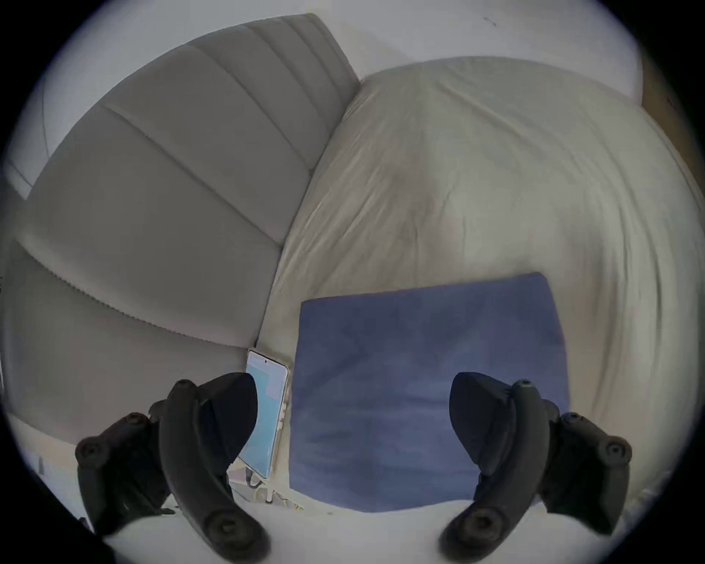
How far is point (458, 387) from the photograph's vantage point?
89mm

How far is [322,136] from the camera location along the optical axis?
37.7 cm

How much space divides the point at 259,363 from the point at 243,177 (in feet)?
0.809

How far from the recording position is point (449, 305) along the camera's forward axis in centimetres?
17.9

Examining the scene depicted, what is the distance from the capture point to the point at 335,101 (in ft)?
1.319

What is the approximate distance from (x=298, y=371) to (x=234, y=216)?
20.4cm

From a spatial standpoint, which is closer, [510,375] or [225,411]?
[225,411]

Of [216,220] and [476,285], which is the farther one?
[216,220]

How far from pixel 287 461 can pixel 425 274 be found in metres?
0.279

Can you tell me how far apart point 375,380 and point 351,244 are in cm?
16.2

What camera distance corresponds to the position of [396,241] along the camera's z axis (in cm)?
23.4

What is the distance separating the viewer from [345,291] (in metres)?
0.239

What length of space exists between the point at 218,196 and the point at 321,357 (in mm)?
224

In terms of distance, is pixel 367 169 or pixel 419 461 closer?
pixel 419 461

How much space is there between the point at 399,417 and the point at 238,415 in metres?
0.141

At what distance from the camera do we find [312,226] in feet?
1.001

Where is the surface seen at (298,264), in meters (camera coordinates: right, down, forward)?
(-0.077, -0.026, 0.289)

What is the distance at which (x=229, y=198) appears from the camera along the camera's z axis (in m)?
0.218

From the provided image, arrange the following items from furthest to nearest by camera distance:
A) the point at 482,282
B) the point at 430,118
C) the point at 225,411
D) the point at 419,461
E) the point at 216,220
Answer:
the point at 430,118
the point at 216,220
the point at 482,282
the point at 419,461
the point at 225,411

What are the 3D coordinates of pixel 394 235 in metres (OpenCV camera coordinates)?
(0.049, -0.055, 0.237)

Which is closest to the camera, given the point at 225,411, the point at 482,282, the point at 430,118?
the point at 225,411

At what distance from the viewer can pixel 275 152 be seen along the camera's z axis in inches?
10.79

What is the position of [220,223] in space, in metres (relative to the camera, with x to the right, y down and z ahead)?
(-0.159, -0.072, 0.213)
